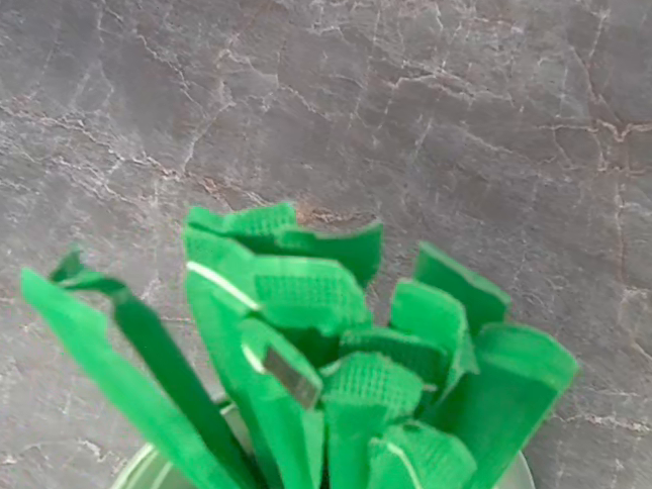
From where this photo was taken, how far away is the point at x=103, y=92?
approx. 14.7 inches

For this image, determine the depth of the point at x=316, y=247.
approx. 4.0 inches

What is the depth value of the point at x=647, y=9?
approx. 11.7 inches

